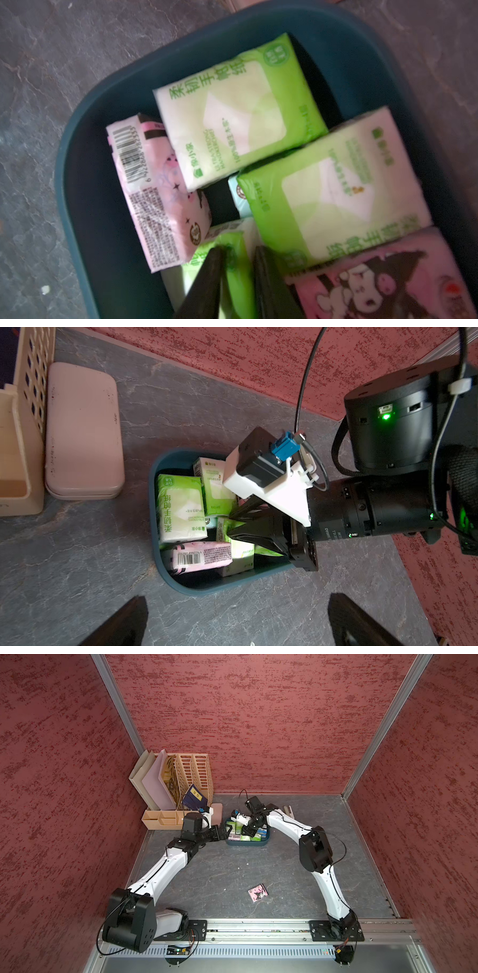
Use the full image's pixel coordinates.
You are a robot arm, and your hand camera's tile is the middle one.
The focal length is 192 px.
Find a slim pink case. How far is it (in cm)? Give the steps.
Pixel: (83, 429)
Endpoints: (84, 366), (84, 500)
Span in pixels = 500 - 366 = 134 px
Actual span ≈ 16.5 cm
Depth = focal length × actual span / span in pixels = 192 × 16.5 / 134 = 23.6 cm
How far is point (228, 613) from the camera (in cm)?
26.5
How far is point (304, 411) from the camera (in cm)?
61.3
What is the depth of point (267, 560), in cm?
28.3
